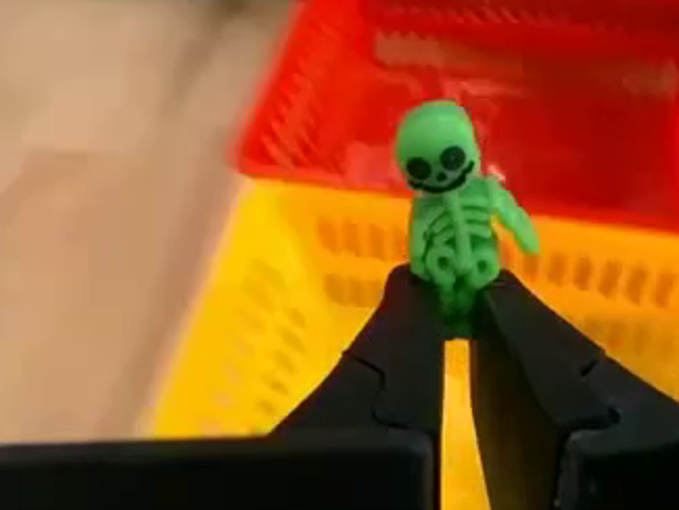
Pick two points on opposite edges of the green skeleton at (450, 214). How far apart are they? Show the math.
True size ~ 1.7 cm
Edges: (410, 239), (500, 185)
Size in pixels = sqrt((500 - 410)**2 + (239 - 185)**2) = 105 px
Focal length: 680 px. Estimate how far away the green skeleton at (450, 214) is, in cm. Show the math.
Depth = focal length * true size / size in pixels = 680 * 1.7 / 105 = 11.0 cm
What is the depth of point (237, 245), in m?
0.167
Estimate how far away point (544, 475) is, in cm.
6.4
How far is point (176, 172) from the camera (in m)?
0.256
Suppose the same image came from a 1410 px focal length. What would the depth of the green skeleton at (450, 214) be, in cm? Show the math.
Depth = focal length * true size / size in pixels = 1410 * 1.7 / 105 = 22.8 cm
